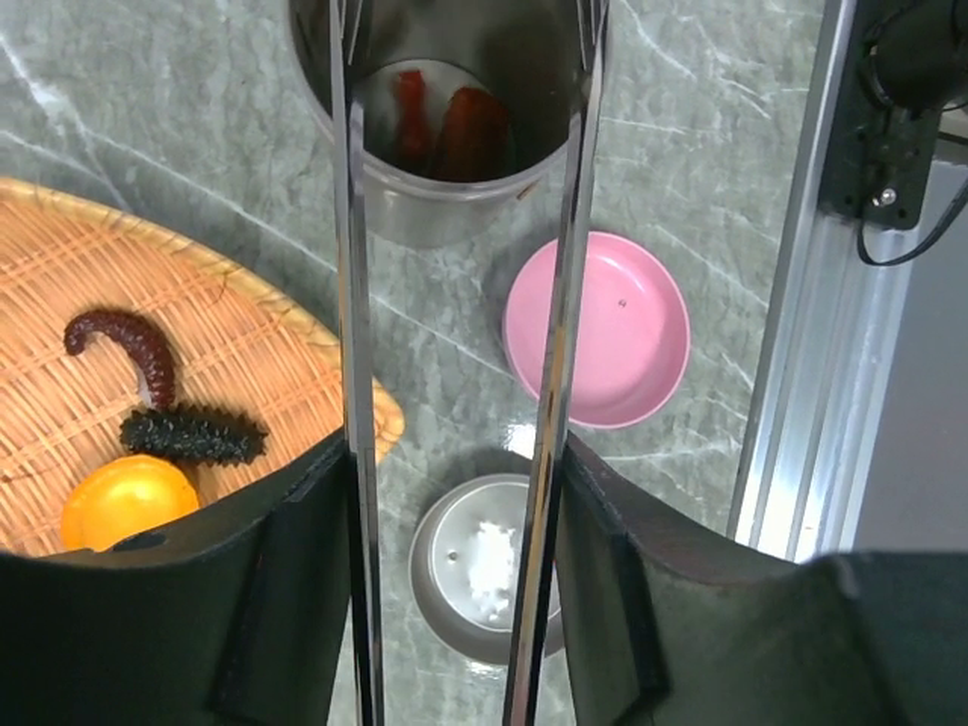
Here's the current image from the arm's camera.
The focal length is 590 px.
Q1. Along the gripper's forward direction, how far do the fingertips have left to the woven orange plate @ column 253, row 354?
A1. About 126 millimeters

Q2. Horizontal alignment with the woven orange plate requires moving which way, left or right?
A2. Left

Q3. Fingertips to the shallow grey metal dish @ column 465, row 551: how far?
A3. About 227 millimeters

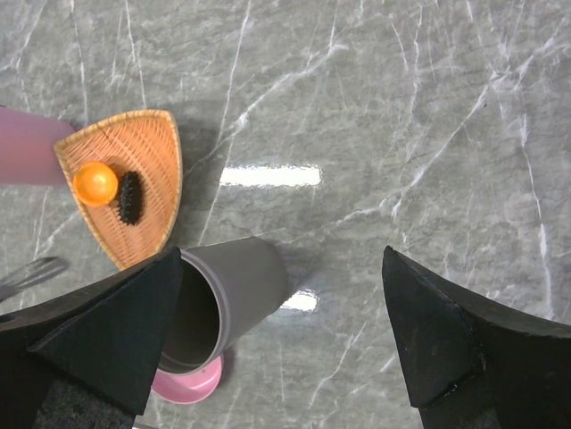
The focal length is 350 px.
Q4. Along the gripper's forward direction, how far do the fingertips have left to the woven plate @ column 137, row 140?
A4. About 296 millimeters

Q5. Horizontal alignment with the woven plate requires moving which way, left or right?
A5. Left

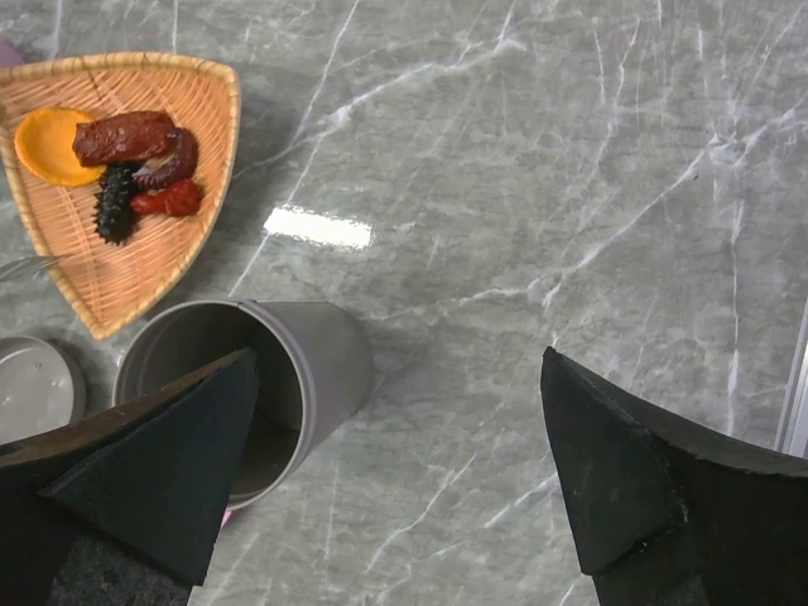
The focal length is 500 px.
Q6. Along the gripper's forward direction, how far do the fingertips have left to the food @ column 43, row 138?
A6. About 258 millimeters

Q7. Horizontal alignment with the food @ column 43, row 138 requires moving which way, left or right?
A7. Left

